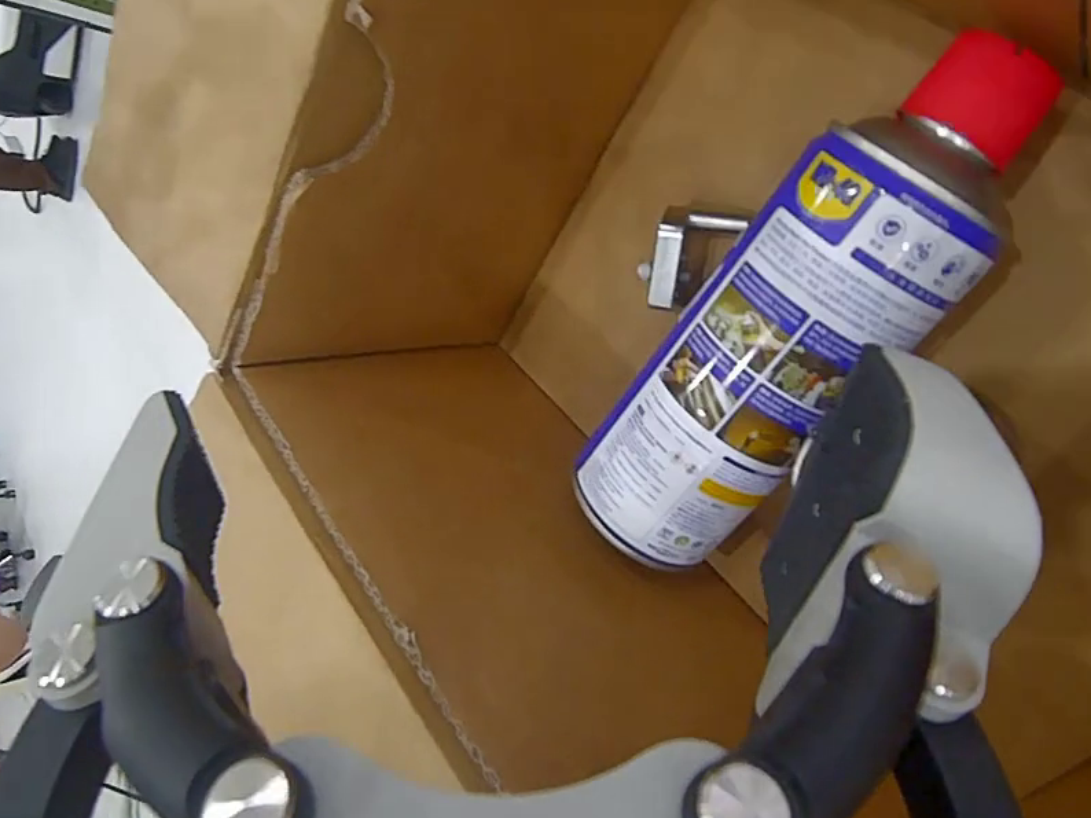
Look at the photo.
the red cap est. width ... 0.03 m
the red cap located at (991, 90) distance from the spray can located at (886, 220) ... 0.05 m
the small metal bracket camera depth ... 0.27 m
